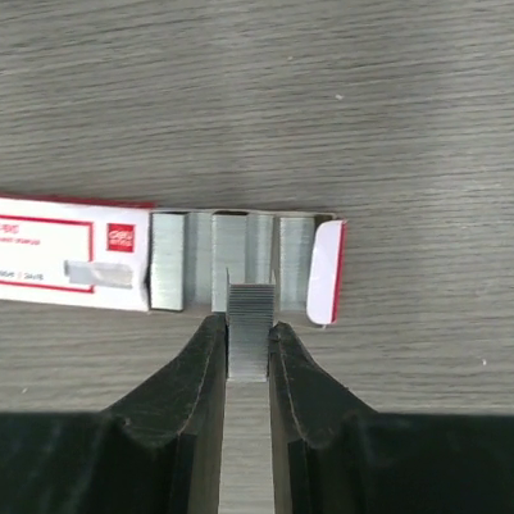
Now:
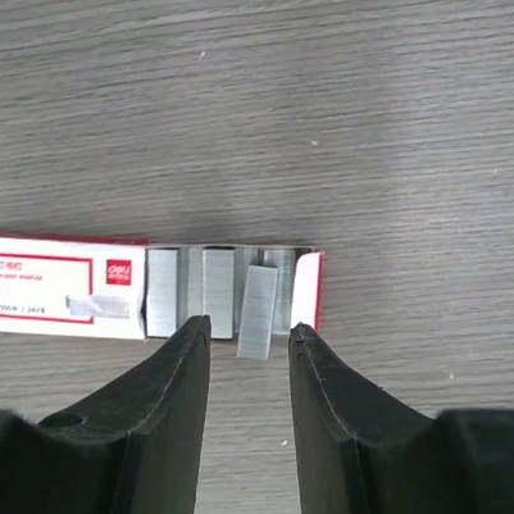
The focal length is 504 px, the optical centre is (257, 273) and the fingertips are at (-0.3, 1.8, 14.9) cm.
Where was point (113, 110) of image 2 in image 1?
[117, 59]
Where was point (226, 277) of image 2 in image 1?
[237, 246]
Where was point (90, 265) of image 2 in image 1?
[90, 230]
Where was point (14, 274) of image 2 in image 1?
[11, 238]
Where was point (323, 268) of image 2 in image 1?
[345, 238]
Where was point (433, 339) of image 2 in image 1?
[466, 320]
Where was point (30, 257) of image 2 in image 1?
[27, 219]
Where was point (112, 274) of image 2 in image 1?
[113, 240]
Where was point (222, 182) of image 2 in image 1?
[235, 141]
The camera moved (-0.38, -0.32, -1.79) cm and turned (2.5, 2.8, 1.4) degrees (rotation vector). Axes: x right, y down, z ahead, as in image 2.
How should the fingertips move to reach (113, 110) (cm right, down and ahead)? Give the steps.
Same point in image 1: (117, 59)
Lens distortion: small
Without the rotation = (117, 59) rotated by (-2.5, -2.8, -1.4) degrees = (88, 85)
Parallax in x = 88 - 113 = -25 px
Pixels from centre = 88 - 257 = -169 px
Depth = (focal length * move right - pixels from centre * move ahead) / parallax = (504 * (-0.38) - (-169) * (-1.79)) / (-25) = (-191.52 - 302.51) / (-25) = -494.03 / (-25) = 19.8 cm
Right of the camera = (x - centre x) * depth / focal length = (113 - 257) * 19.8 / 504 = -5.7 cm
Down from the camera = (y - centre y) * depth / focal length = (110 - 273) * 19.8 / 504 = -6.4 cm
From the fingertips = (right, down, depth) - fingertips = (-5.7, -6.4, 19.8) - (-0.3, 1.8, 14.9) = (-5.4, -8.2, 4.9) cm
Would the fingertips close on that exact spot? no
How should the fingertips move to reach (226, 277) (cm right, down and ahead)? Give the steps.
Same point in image 1: (237, 246)
Lens distortion: small
Without the rotation = (237, 246) rotated by (-2.5, -2.8, -1.4) degrees = (212, 269)
Parallax in x = 212 - 226 = -14 px
Pixels from centre = 212 - 257 = -45 px
Depth = (focal length * move right - pixels from centre * move ahead) / parallax = (504 * (-0.38) - (-45) * (-1.79)) / (-14) = (-191.52 - 80.55) / (-14) = -272.07 / (-14) = 19.4 cm
Right of the camera = (x - centre x) * depth / focal length = (226 - 257) * 19.4 / 504 = -1.2 cm
Down from the camera = (y - centre y) * depth / focal length = (277 - 273) * 19.4 / 504 = 0.2 cm
From the fingertips = (right, down, depth) - fingertips = (-1.2, 0.2, 19.4) - (-0.3, 1.8, 14.9) = (-0.9, -1.6, 4.5) cm
Would the fingertips close on that exact spot? no
